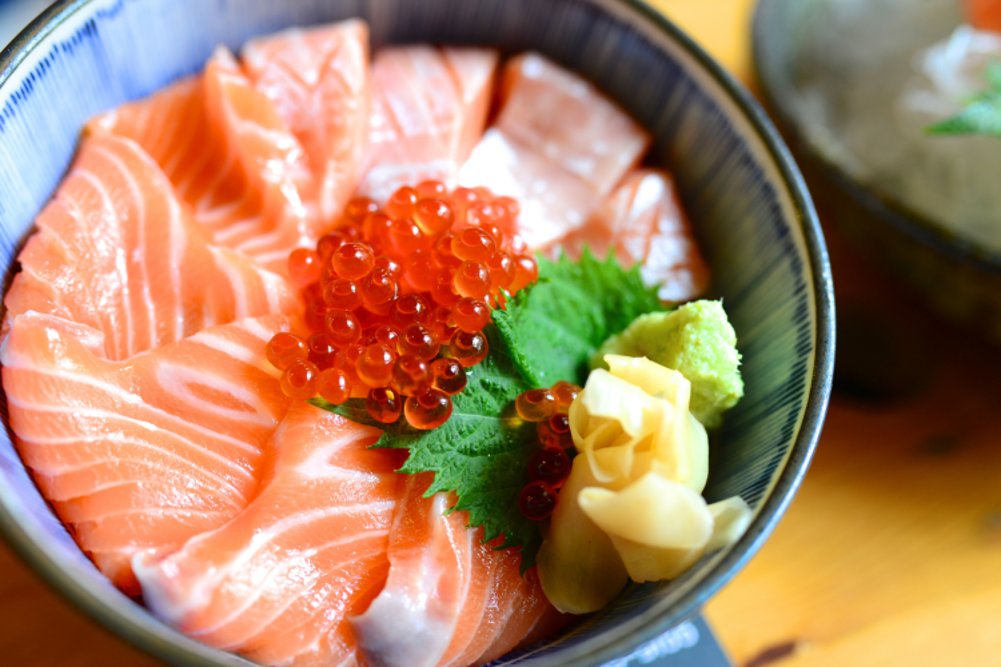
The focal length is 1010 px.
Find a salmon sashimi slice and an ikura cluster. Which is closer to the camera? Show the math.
Salmon sashimi slice: at (227, 159), depth ≈ 19.0 cm
Ikura cluster: at (403, 302), depth ≈ 15.9 cm
Comparison: 15.9 < 19.0
Closer to the camera: ikura cluster
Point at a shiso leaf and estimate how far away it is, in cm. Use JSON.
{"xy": [509, 372], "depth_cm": 16.1}
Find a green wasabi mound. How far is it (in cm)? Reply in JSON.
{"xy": [688, 354], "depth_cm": 15.5}
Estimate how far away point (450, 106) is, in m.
0.20
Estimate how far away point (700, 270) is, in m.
0.20
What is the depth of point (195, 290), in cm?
16.9
